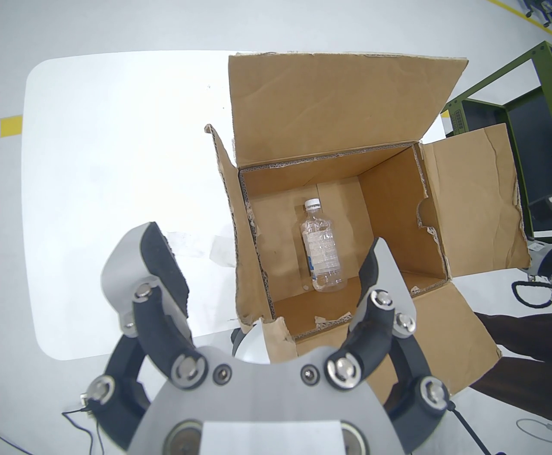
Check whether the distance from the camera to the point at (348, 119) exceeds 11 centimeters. Yes
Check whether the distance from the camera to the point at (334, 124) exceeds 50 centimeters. No
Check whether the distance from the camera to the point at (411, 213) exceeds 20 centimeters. Yes
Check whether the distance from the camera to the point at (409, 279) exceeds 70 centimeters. No
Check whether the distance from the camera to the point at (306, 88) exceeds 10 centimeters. Yes
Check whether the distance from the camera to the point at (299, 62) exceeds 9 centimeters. Yes
